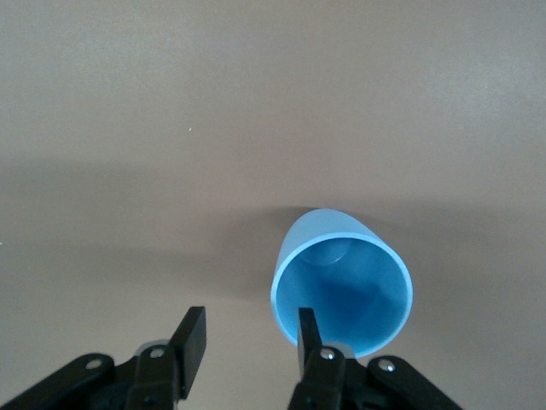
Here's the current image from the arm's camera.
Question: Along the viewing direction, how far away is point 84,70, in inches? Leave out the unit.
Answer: 10.1

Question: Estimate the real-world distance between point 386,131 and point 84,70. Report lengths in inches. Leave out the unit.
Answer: 9.5

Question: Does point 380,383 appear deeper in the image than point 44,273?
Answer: no

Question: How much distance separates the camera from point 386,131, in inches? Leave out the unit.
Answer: 10.2

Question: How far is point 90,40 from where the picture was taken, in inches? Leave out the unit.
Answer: 9.8

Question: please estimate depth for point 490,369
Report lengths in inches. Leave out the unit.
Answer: 12.2

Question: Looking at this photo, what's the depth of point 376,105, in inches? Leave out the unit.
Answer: 10.1

